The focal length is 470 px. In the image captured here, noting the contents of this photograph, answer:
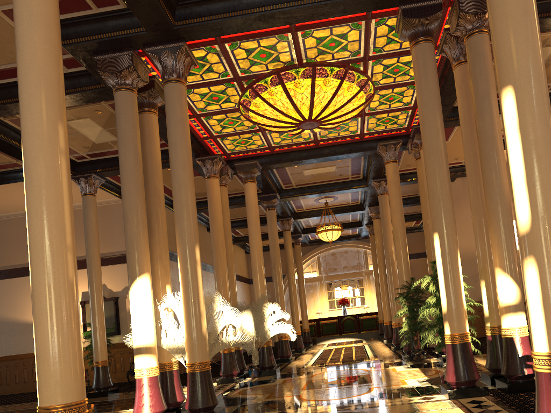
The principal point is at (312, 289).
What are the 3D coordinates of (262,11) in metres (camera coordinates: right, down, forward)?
(-0.78, -4.08, 6.85)

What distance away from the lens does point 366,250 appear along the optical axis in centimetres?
2876

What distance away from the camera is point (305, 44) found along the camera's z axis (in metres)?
8.22

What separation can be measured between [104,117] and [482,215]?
8.09m

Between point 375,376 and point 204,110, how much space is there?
6.91 metres

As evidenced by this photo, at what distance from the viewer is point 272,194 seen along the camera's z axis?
16.2 meters

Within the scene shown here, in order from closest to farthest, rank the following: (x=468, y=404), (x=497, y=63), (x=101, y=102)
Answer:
(x=497, y=63)
(x=468, y=404)
(x=101, y=102)

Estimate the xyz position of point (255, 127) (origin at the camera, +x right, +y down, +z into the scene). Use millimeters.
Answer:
(-1432, -3966, 11401)

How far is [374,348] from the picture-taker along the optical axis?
17921mm

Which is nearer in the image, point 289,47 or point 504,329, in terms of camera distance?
point 504,329

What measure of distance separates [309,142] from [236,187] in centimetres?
437

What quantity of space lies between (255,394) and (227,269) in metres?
4.11

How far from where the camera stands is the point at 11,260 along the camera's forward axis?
53.8ft

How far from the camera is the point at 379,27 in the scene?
26.2 feet

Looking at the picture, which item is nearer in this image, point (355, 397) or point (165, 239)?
point (355, 397)

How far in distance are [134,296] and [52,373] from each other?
3.64 meters

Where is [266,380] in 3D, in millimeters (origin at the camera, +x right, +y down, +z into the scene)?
(-1096, 2236, 11531)

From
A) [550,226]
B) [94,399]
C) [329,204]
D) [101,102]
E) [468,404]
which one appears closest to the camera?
[550,226]

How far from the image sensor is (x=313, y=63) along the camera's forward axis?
8750 millimetres

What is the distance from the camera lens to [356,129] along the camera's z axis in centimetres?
1225

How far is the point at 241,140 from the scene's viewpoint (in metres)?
12.1

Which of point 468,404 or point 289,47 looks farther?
point 289,47

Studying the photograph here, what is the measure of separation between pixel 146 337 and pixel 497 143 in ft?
19.7
